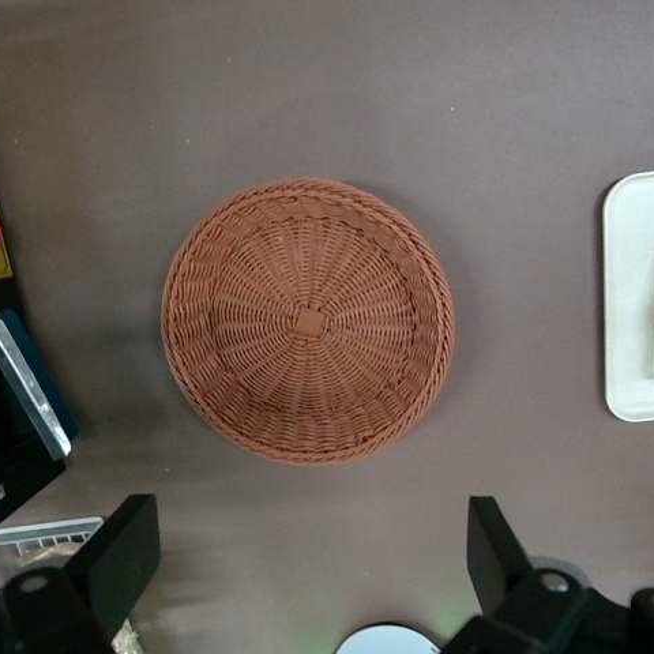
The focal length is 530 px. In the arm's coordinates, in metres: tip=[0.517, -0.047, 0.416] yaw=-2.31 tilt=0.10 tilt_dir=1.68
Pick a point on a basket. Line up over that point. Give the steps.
Basket: pixel (308, 323)
Going straight down, the gripper lands at: (367, 293)
Error right in the picture ≈ -0.062 m
Error up in the picture ≈ -0.033 m
Picture right, in the arm's axes = (cos(yaw), sin(yaw)) = (cos(-2.31), sin(-2.31)) = (-0.674, -0.739)
Picture up, in the arm's axes = (-sin(yaw), cos(yaw)) = (0.739, -0.674)
Move = error right × picture right + error up × picture up = -0.062 × (-0.674, -0.739) + (-0.033) × (0.739, -0.674) = (0.017, 0.068) m
Target = tip + move = (0.517, -0.047) + (0.017, 0.068) = (0.534, 0.021) m
Distance to move = √(0.017² + 0.068²) = 0.070 m
Lined up already (within 0.02 m)? 0.070 ≥ 0.02, so no
